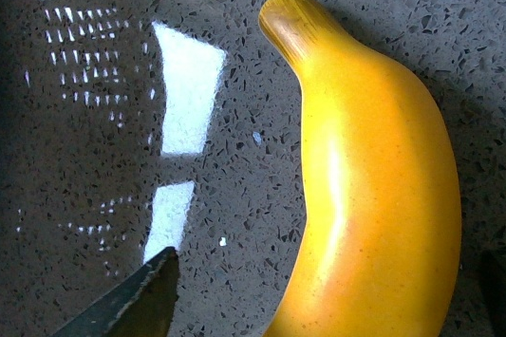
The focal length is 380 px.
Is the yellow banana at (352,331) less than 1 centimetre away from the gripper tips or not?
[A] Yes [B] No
B
